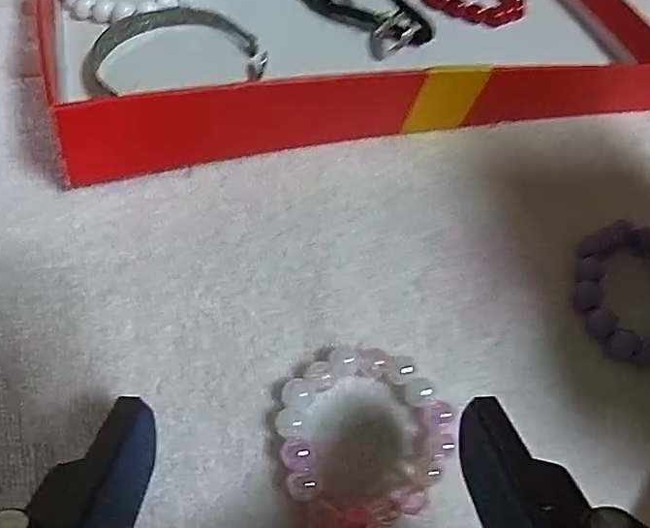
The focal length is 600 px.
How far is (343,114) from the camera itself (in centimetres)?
18.4

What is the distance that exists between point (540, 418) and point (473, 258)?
0.173 feet

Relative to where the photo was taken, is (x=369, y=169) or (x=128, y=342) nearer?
(x=128, y=342)

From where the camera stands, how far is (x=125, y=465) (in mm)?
94

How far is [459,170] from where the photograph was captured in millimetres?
198

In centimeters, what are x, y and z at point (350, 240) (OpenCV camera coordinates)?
(0.7, -0.7, 17.4)

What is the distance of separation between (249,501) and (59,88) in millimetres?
145

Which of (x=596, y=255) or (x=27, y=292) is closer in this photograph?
(x=27, y=292)

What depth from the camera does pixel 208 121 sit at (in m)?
0.166

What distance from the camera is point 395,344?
0.518 feet

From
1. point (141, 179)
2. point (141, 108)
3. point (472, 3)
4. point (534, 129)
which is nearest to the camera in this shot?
point (141, 108)

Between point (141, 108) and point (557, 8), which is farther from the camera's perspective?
point (557, 8)

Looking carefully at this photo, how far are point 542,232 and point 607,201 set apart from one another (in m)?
0.039

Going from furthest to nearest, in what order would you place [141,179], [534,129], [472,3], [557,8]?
1. [557,8]
2. [472,3]
3. [534,129]
4. [141,179]

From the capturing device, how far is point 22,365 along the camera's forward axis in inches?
5.43

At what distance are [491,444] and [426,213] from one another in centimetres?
9.9

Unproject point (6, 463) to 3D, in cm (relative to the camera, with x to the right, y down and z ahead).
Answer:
(-7.6, 4.9, 12.3)

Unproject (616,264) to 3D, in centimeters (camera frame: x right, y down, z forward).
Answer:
(10.0, 0.1, 18.6)

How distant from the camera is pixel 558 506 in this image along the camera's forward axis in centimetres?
7.9

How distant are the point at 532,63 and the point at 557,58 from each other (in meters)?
0.019

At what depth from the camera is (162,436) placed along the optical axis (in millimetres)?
135

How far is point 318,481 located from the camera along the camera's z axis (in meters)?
0.135

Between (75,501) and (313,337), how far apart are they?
0.086 m
